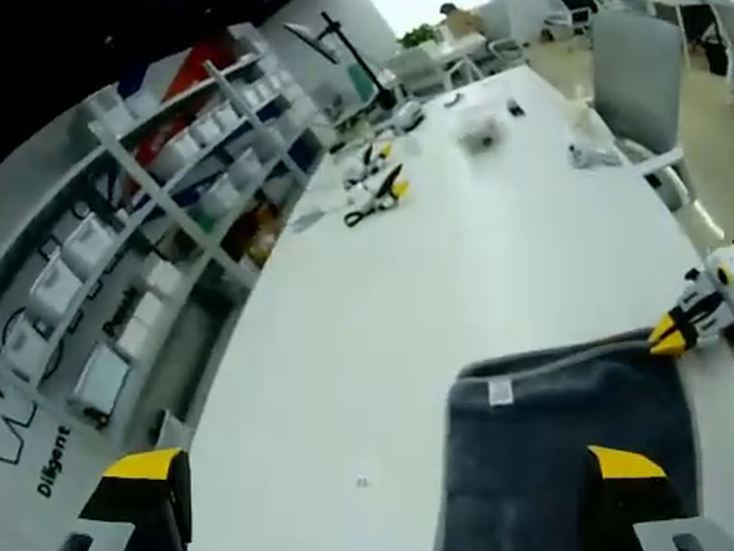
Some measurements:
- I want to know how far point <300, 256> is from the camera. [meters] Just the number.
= 1.110
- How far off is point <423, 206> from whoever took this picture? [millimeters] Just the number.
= 891
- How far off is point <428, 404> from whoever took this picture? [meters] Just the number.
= 0.493
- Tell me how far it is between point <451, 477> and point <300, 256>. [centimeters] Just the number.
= 86.1
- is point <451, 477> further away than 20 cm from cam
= yes
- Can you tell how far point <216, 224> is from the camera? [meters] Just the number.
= 2.716
